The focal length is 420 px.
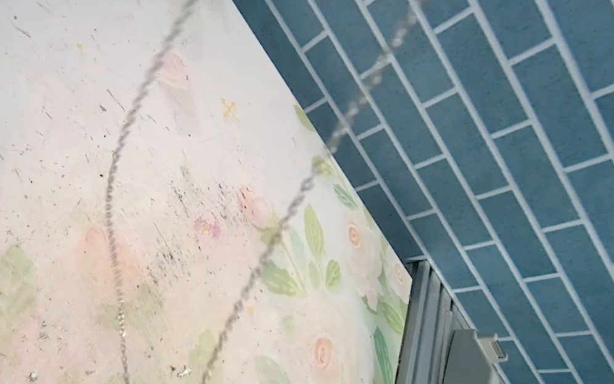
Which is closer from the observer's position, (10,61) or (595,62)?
(10,61)

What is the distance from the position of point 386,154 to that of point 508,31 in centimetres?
16.5

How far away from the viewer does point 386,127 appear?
21.49 inches

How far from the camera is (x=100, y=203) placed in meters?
0.24

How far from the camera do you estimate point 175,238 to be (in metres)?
0.28

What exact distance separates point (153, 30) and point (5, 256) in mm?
217

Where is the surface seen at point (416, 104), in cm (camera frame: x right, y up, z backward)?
(11.3, 9.0, -52.4)

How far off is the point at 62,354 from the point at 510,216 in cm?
51.6

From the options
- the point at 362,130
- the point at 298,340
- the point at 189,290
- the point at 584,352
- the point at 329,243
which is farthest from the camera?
the point at 584,352

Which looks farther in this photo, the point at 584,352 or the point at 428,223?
the point at 584,352

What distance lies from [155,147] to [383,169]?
0.35m

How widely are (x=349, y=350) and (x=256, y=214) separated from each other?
156mm

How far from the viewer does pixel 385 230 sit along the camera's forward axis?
2.048ft

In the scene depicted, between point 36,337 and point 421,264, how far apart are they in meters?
0.52

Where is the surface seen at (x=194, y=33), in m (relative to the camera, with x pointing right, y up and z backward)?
(-0.105, 0.136, -0.376)

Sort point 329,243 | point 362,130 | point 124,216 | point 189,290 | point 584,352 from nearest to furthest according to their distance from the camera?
point 124,216 < point 189,290 < point 329,243 < point 362,130 < point 584,352

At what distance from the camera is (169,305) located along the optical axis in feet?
0.85

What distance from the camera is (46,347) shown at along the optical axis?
18.7 centimetres

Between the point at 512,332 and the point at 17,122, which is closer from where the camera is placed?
the point at 17,122

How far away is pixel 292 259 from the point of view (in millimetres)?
388

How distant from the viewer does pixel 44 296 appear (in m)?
0.19

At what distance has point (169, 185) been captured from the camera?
11.51 inches

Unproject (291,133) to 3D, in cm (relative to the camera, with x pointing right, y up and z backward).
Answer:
(-2.1, 5.7, -45.9)
